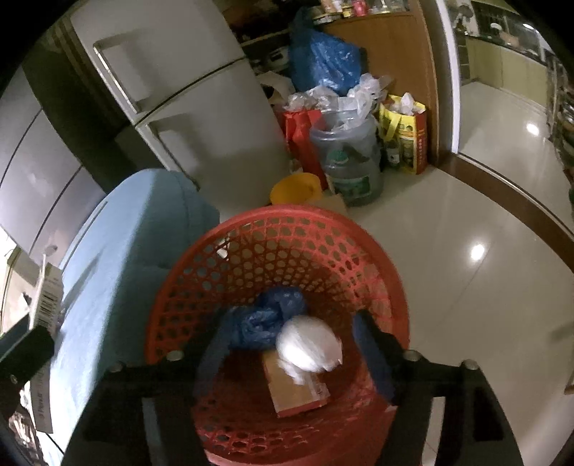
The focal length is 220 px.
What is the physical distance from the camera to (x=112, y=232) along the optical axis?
27.6 cm

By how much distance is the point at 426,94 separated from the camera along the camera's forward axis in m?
0.628

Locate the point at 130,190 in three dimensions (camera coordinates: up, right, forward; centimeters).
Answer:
(13.7, -35.4, 38.2)

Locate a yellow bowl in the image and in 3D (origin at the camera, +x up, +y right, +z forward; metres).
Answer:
(296, 188), at (0.245, 0.025, 0.831)

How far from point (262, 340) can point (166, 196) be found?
0.245 meters

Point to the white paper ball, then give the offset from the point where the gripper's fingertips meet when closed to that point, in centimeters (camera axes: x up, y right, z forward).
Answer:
[310,344], offset (-5.0, 1.8, 6.5)

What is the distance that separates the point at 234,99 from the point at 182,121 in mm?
219

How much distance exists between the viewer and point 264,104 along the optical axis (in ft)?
2.548

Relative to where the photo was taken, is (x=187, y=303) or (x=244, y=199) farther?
(x=244, y=199)

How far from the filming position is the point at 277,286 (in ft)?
0.924

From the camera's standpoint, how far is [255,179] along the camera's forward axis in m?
0.971

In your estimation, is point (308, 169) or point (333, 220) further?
point (308, 169)

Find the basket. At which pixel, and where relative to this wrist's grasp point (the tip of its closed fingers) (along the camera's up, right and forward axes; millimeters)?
(287,251), offset (37, -4, 123)

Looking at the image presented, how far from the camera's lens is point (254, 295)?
279mm

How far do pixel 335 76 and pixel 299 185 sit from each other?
611mm

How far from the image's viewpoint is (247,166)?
0.910 m

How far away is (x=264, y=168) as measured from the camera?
958mm

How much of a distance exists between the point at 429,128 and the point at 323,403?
1107 mm

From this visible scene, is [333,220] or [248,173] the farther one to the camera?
[248,173]

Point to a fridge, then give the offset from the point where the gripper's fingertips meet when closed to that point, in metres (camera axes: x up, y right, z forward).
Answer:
[201, 108], offset (0.580, -0.335, 0.525)

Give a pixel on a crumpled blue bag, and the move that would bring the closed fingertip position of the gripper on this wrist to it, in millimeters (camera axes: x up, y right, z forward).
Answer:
(266, 319), offset (-37, -27, 102)

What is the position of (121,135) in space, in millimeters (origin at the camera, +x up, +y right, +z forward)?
(742, -1077, 948)

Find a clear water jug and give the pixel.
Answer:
(350, 165)
